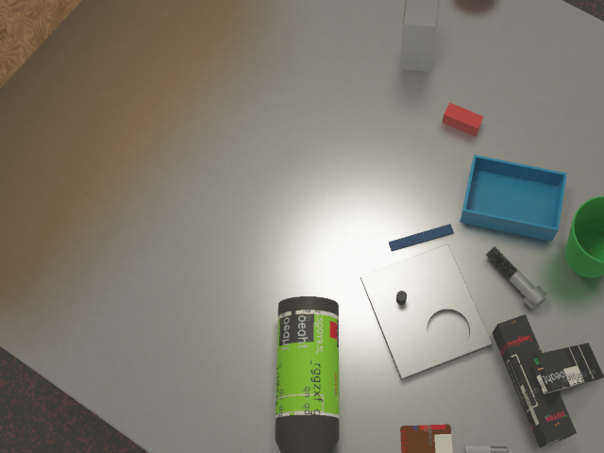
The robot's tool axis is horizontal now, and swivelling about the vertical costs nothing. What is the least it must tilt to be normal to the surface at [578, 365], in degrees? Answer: 56°
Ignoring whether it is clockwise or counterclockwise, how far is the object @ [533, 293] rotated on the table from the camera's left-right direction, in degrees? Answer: 51°
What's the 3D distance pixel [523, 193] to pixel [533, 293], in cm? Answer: 13 cm
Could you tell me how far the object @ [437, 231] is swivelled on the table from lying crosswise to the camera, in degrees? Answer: 16°
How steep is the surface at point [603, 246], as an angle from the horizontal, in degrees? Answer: 1°
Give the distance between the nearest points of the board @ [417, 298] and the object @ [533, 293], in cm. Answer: 3 cm
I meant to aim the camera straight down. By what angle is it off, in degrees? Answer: 22°
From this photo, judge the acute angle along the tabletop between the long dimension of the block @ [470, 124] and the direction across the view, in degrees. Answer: 27°
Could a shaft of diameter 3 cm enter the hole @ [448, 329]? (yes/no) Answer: yes
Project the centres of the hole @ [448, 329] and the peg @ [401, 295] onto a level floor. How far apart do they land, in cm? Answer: 6 cm
